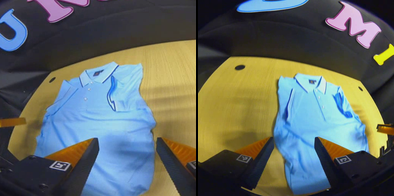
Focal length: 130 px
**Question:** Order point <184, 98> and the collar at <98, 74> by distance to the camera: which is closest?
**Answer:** Point <184, 98> sits closer.

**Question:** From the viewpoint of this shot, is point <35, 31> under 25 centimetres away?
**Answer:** nope

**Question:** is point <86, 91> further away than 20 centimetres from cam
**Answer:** yep

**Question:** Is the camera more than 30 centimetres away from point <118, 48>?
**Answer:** yep

